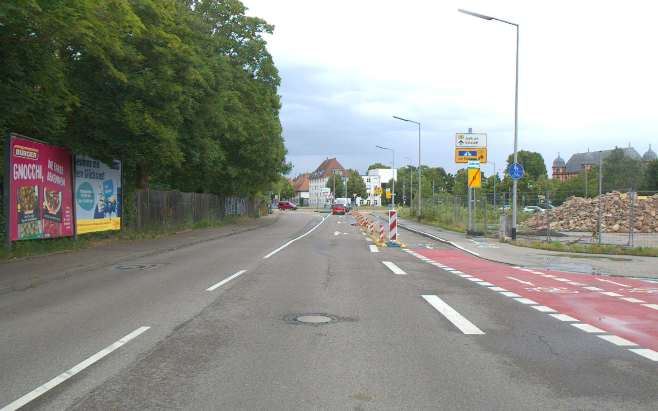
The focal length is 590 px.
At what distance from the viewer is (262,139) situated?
1479 inches

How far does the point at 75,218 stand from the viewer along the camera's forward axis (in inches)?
736

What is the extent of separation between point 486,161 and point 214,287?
72.6 ft

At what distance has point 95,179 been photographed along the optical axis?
66.8 feet

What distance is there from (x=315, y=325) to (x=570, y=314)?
11.9 ft

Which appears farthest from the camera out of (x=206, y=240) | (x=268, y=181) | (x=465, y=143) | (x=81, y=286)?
(x=268, y=181)

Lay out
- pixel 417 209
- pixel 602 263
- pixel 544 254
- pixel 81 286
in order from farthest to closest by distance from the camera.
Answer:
pixel 417 209 → pixel 544 254 → pixel 602 263 → pixel 81 286

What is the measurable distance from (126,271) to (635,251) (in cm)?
1552

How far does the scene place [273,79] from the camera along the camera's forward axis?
41.3 m

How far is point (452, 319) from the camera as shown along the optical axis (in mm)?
7661

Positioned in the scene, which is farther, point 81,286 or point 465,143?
point 465,143

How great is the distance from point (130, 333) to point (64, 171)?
42.9 ft

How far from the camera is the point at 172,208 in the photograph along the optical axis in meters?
26.6

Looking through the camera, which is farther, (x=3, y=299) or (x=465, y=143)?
(x=465, y=143)

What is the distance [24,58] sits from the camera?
11.8 metres

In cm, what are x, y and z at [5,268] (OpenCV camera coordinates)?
(-687, 127, 1260)

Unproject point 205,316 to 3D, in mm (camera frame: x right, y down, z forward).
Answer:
(-1575, 1352, 7548)

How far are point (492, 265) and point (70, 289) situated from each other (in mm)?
9673

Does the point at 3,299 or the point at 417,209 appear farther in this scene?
the point at 417,209

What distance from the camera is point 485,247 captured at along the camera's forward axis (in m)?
20.5

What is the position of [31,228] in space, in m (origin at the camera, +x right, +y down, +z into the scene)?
(-8.06, 0.60, 16.05)

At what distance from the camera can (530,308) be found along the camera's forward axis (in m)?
8.46

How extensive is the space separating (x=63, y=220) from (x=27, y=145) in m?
2.86
